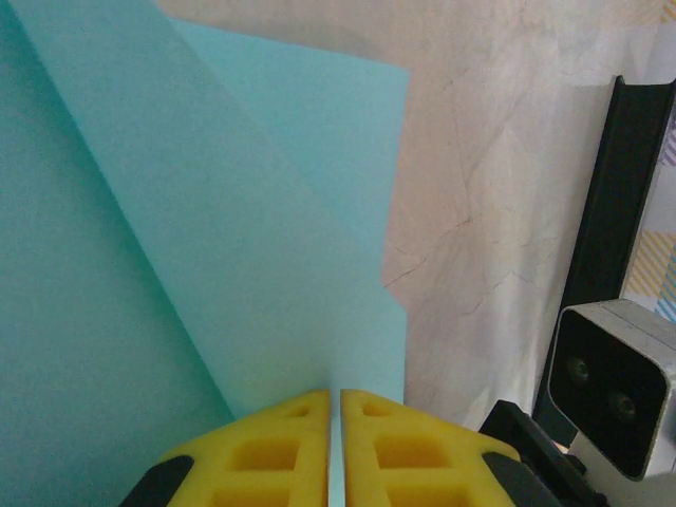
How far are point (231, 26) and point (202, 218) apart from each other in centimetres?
3.3

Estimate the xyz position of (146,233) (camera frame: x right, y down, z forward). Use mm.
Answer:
(-29, -3, 65)

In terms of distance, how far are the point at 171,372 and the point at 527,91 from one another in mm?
191

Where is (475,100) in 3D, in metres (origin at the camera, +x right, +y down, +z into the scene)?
(0.052, -0.056, 0.149)

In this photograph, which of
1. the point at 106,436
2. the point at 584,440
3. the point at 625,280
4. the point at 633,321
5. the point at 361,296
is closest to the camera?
the point at 106,436

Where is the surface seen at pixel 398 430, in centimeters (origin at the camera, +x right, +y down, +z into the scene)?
(1.1, 3.0, 7.1)

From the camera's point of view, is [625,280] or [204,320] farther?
[625,280]

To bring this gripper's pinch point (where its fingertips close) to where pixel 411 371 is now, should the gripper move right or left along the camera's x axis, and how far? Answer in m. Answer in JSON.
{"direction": "right", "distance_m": 0.030}

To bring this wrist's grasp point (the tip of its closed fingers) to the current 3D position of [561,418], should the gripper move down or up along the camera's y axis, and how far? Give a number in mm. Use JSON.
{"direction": "down", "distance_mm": 126}

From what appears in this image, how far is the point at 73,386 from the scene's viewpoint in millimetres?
63

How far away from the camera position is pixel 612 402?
5.06 inches

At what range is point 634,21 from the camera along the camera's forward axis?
1.199 ft

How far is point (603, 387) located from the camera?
0.131m

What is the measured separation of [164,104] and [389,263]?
8.3 cm

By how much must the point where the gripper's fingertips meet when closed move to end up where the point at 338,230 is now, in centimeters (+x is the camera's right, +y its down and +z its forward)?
(0.1, -4.1, 0.3)

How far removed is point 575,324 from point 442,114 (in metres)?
0.083

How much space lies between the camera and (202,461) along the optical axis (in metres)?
0.063

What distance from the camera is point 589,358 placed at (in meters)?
0.135

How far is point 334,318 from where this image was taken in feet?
0.322

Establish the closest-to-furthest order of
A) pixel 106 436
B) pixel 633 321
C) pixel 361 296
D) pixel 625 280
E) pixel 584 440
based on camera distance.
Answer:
1. pixel 106 436
2. pixel 361 296
3. pixel 633 321
4. pixel 584 440
5. pixel 625 280

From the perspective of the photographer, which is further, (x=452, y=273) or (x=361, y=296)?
(x=452, y=273)

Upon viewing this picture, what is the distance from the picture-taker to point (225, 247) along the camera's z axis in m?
0.074

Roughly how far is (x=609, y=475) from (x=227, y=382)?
144 millimetres

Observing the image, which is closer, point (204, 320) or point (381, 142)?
point (204, 320)

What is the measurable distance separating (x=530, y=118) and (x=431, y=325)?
0.386 ft

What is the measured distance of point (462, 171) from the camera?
0.505 feet

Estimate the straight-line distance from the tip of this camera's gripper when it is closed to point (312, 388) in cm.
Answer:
0.8
